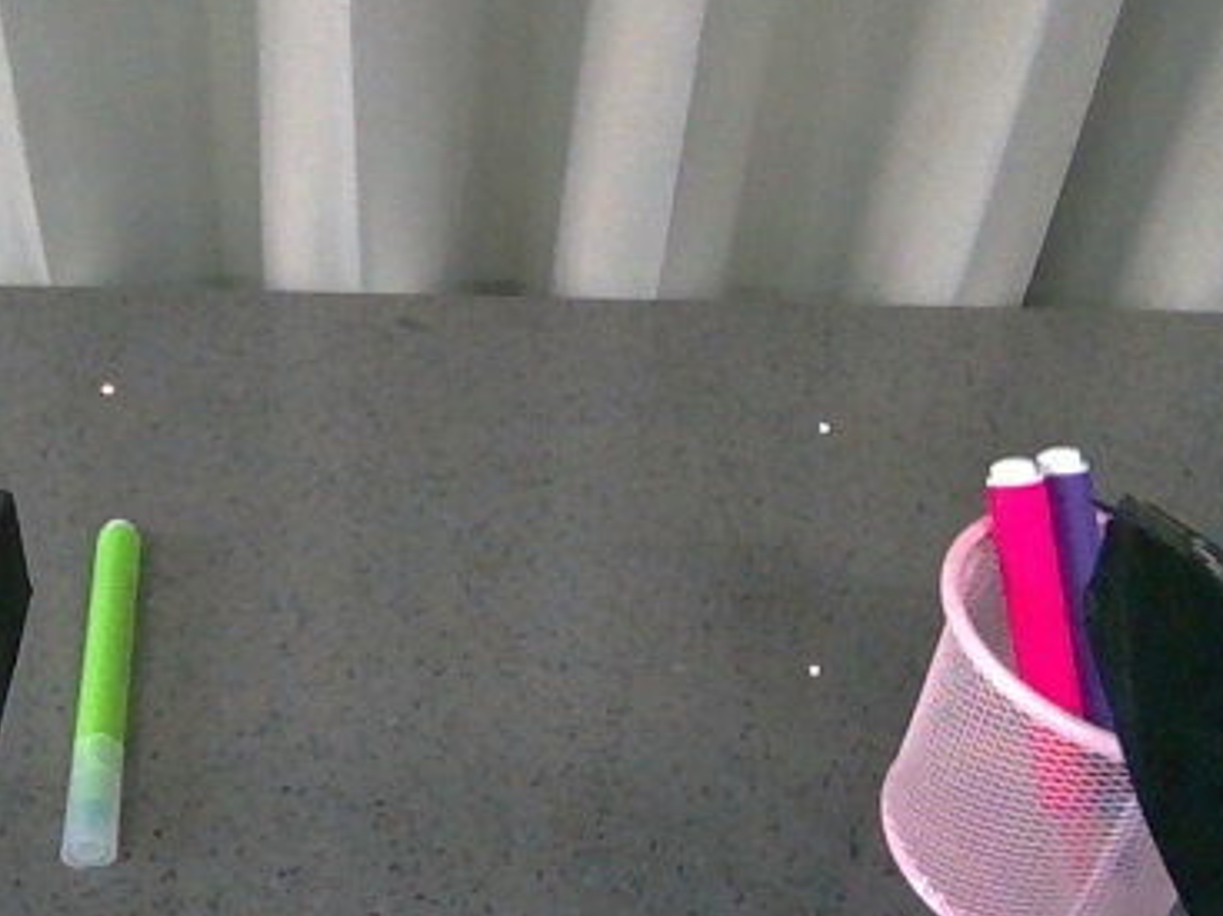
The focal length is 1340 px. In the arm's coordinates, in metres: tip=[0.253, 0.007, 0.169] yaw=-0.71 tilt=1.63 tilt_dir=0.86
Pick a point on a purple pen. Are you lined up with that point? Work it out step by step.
Purple pen: pixel (1068, 477)
Spot straight below the gripper: below the picture
Error right in the picture ~ 0.162 m
Error up in the picture ~ 0.196 m
Picture right, in the arm's axes = (cos(yaw), sin(yaw)) = (cos(-0.71), sin(-0.71)) = (0.758, -0.652)
Picture up, in the arm's axes = (-sin(yaw), cos(yaw)) = (0.652, 0.758)
Move = error right * picture right + error up * picture up = 0.162 * (0.758, -0.652) + 0.196 * (0.652, 0.758) = (0.251, 0.043) m
Target = tip + move = (0.253, 0.007) + (0.251, 0.043) = (0.504, 0.050) m
Length of the move = sqrt(0.251**2 + 0.043**2) = 0.255 m
Lined up (within 0.02 m)? 0.255 >= 0.02, so no
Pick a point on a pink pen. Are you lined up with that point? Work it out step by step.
Pink pen: pixel (1024, 527)
Spot straight below the gripper: below the picture
Error right in the picture ~ 0.154 m
Error up in the picture ~ 0.194 m
Picture right, in the arm's axes = (cos(yaw), sin(yaw)) = (cos(-0.71), sin(-0.71)) = (0.758, -0.652)
Picture up, in the arm's axes = (-sin(yaw), cos(yaw)) = (0.652, 0.758)
Move = error right * picture right + error up * picture up = 0.154 * (0.758, -0.652) + 0.194 * (0.652, 0.758) = (0.243, 0.047) m
Target = tip + move = (0.253, 0.007) + (0.243, 0.047) = (0.496, 0.054) m
Length of the move = sqrt(0.243**2 + 0.047**2) = 0.248 m
Lined up (within 0.02 m)? 0.248 >= 0.02, so no
